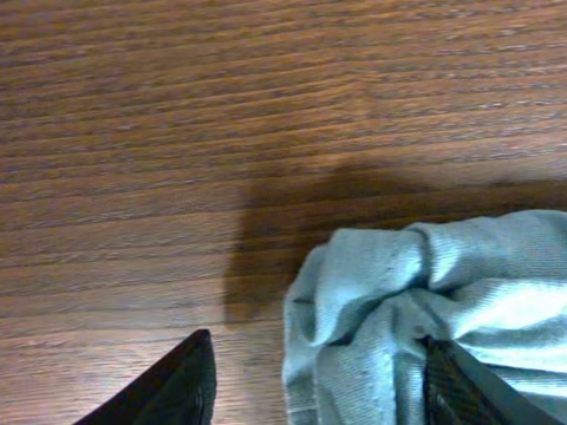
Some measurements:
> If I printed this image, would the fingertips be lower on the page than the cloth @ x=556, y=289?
Yes
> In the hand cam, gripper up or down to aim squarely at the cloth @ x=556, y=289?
Up
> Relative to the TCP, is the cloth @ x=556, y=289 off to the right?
Yes
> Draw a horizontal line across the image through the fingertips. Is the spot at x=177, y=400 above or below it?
Below
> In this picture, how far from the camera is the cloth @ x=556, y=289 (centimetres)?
About 8.6 centimetres
